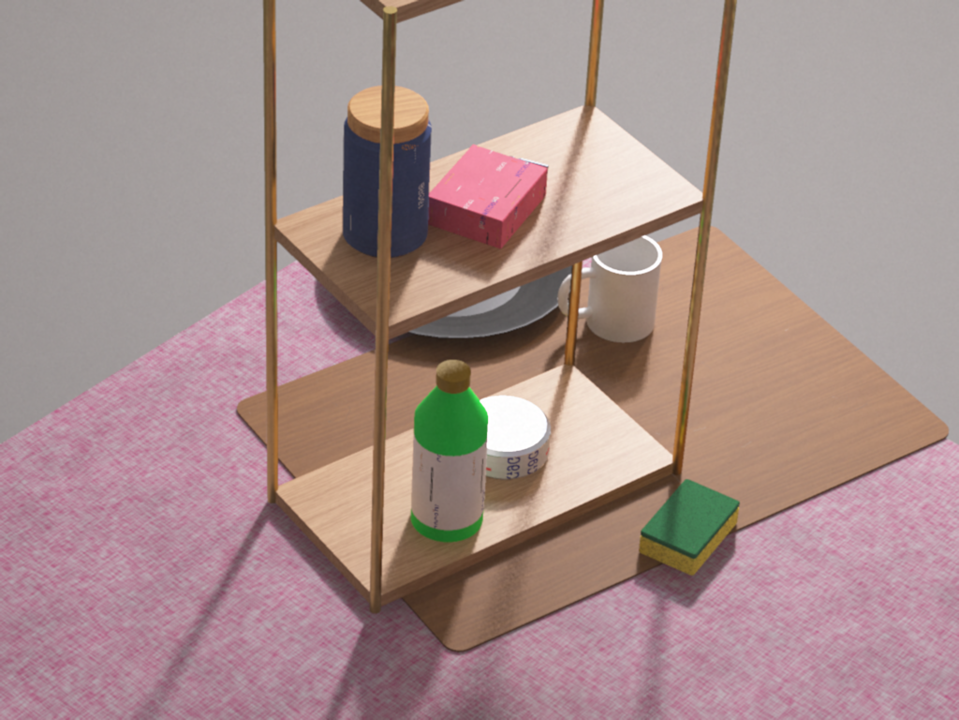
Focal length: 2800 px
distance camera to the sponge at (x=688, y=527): 2.5 m
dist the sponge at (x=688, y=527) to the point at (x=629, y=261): 0.4 m
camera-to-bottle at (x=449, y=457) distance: 2.4 m
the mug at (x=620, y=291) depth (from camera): 2.7 m
